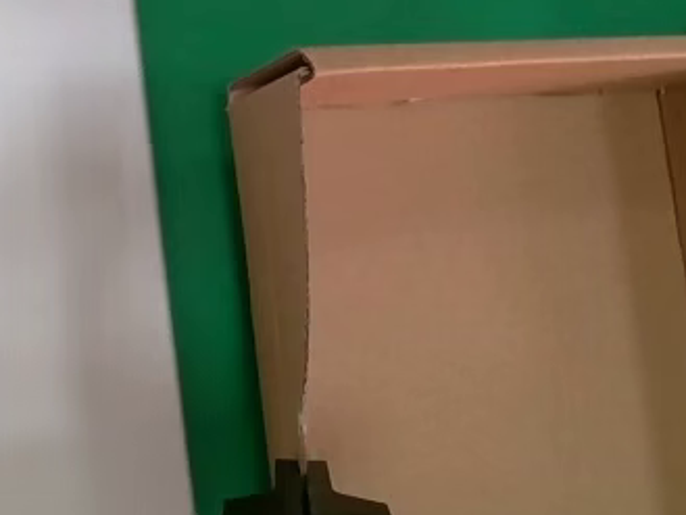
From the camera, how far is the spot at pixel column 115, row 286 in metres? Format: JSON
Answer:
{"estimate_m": 0.232}
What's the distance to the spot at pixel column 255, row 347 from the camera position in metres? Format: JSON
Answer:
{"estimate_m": 0.248}
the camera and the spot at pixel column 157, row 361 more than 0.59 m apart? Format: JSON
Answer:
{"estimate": false}
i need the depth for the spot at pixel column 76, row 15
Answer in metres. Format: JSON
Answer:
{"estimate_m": 0.233}
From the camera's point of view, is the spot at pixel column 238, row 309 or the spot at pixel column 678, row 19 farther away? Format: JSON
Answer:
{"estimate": "spot at pixel column 678, row 19"}
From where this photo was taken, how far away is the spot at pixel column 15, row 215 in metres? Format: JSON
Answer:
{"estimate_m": 0.222}
